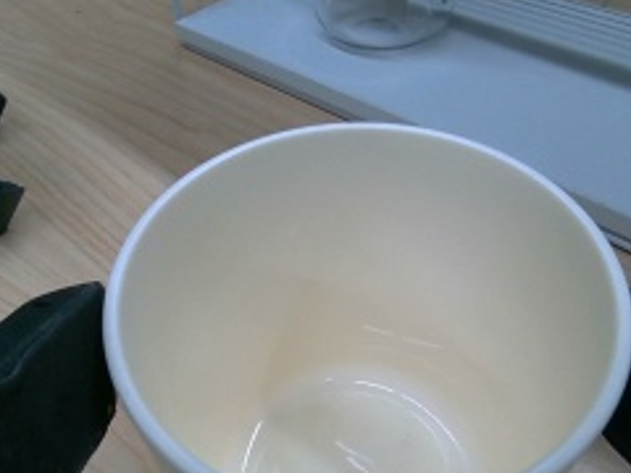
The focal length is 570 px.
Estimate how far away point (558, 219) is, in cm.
9.2
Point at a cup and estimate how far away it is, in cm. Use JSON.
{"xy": [366, 316], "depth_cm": 14.4}
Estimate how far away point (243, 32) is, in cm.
30.7
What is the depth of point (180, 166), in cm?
26.0
